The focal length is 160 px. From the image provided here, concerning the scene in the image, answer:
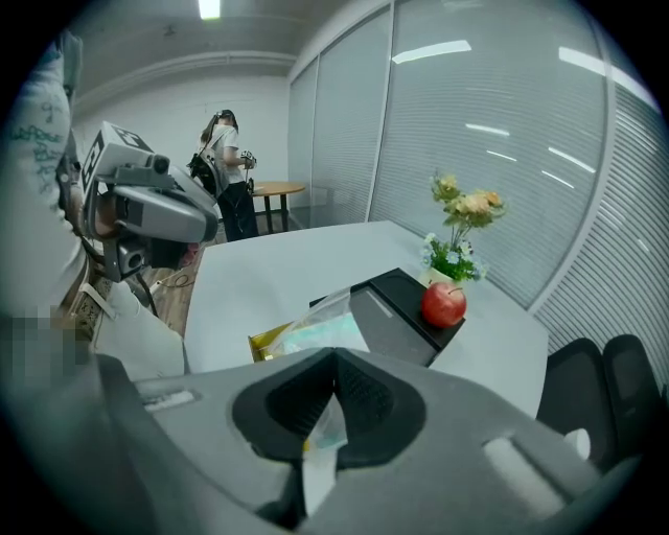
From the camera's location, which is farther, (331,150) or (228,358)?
(331,150)

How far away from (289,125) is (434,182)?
297.1cm

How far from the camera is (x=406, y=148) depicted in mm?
729

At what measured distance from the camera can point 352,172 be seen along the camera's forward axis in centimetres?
118.6

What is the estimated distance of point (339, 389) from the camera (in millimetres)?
94

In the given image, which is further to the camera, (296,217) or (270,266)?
(296,217)

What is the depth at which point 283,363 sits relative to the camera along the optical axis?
77 mm

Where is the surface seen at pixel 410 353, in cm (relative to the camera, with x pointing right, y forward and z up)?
(12.2, 22.7, -13.8)

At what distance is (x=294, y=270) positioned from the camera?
0.48 metres

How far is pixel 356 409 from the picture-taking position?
0.07 metres

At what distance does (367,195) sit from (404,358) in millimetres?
1145

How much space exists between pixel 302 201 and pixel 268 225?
0.65m

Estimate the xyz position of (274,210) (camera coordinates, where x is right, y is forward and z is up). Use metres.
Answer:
(-1.227, 2.935, 1.174)

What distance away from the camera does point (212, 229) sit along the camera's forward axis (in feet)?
0.36

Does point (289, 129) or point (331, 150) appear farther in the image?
point (289, 129)

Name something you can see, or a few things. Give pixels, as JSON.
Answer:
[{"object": "packet", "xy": [321, 327]}]

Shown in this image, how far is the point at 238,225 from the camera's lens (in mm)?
1243

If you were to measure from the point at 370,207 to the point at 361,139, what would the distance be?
53.8 centimetres
